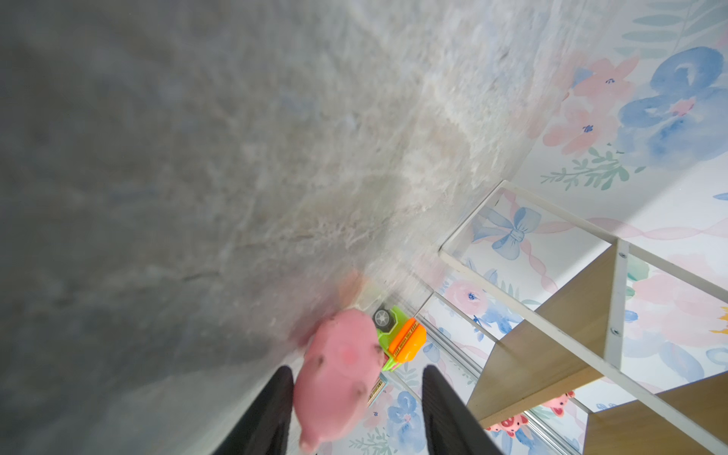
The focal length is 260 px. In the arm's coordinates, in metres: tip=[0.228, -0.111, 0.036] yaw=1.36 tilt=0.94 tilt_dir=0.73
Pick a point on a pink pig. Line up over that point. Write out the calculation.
Pink pig: at (345, 354)
Spot straight below the gripper: (352, 376)
Error right in the picture ≈ 0.003 m
Error up in the picture ≈ 0.002 m
Picture right, in the arm's axes = (cos(yaw), sin(yaw)) = (cos(1.36), sin(1.36)) = (0.209, 0.978)
Picture up, in the arm's axes = (-sin(yaw), cos(yaw)) = (-0.978, 0.209)
Move = error right × picture right + error up × picture up = 0.003 × (0.209, 0.978) + 0.002 × (-0.978, 0.209) = (-0.001, 0.003) m
Goal = tip + move = (0.228, -0.111) + (-0.001, 0.003) = (0.227, -0.108) m
Distance to move = √((-0.001)² + 0.003²) = 0.003 m
Lined up before the move (within 0.02 m)? 0.003 < 0.02, so yes
